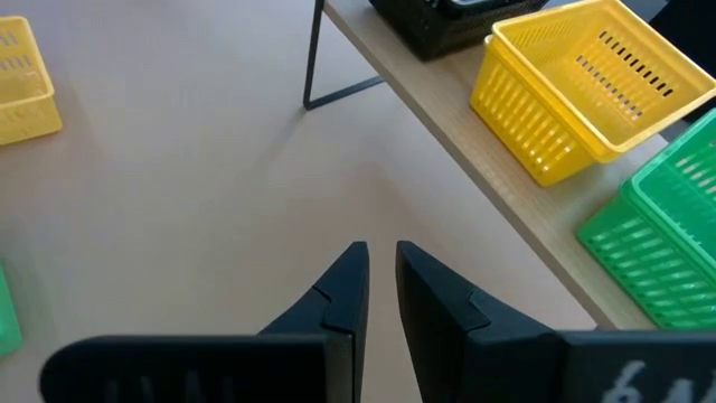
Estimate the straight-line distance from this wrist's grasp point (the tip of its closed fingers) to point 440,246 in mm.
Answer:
291

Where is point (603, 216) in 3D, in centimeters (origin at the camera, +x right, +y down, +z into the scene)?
(15.5, 0.9, 22.5)

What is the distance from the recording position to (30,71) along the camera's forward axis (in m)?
0.380

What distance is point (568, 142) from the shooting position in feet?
0.734

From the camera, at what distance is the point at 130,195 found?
350 millimetres

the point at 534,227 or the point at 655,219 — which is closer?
the point at 655,219

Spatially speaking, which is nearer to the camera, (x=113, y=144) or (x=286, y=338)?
(x=286, y=338)

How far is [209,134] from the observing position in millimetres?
399

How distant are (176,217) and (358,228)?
17.9cm

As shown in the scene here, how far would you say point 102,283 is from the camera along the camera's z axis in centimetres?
30.7

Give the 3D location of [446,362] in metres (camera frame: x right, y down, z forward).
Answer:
(0.017, 0.031, 0.069)

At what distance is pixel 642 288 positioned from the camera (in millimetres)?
225

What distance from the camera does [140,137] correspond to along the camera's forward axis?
1.253 feet

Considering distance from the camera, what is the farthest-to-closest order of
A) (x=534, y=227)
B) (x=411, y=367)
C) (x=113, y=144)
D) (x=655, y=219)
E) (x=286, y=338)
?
(x=113, y=144) → (x=411, y=367) → (x=534, y=227) → (x=655, y=219) → (x=286, y=338)

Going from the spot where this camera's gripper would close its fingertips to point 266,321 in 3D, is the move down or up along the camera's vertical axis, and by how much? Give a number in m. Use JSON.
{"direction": "down", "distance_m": 0.087}

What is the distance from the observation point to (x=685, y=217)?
0.962 feet

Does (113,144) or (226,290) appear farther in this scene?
(113,144)

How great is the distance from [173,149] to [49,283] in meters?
0.162

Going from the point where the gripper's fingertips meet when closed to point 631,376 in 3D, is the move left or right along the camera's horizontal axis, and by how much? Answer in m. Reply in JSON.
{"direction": "right", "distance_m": 0.017}

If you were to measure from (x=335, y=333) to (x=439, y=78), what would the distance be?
0.922 ft

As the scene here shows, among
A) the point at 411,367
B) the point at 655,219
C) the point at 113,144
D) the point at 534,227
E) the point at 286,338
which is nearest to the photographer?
the point at 286,338

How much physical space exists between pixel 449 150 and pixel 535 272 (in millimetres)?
205

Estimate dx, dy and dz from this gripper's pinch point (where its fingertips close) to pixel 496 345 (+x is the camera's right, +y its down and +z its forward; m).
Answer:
(0.010, 0.003, -0.055)

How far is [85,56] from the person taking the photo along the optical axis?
419 mm

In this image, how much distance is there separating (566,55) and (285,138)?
0.290 meters

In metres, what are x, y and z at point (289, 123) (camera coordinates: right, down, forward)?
(-0.079, -0.092, 0.428)

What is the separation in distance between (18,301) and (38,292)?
0.045 feet
